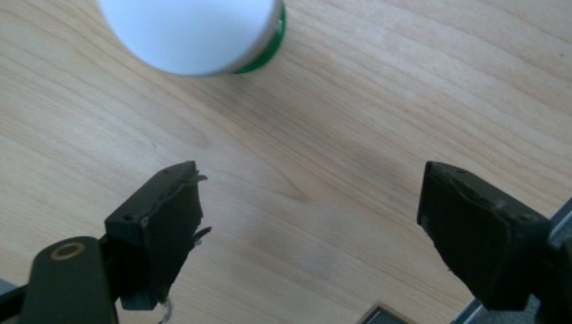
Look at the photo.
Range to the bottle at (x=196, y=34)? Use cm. about 6.5 cm
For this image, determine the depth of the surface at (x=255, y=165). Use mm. about 130 mm
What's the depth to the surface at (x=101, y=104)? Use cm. about 12.5 cm
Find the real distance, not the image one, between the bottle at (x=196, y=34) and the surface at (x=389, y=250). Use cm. about 12.4 cm
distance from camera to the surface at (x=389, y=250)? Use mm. about 140 mm
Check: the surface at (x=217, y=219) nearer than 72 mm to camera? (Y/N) N
